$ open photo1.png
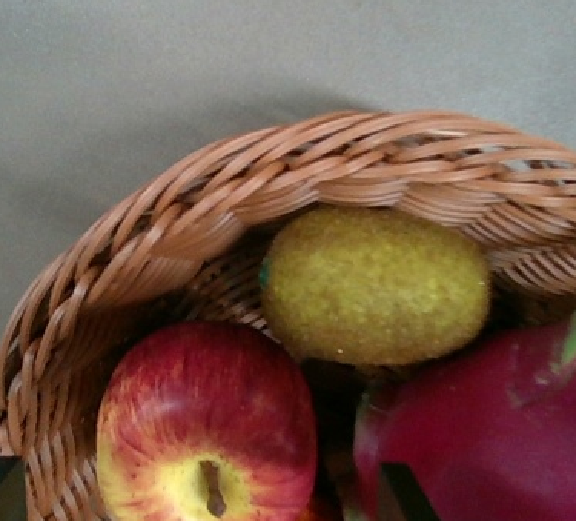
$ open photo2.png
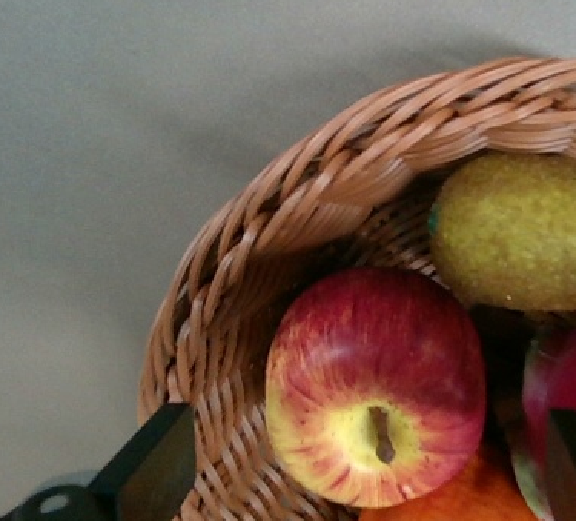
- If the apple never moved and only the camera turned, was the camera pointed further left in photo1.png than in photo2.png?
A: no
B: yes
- A: no
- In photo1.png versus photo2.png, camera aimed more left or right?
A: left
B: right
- B: right
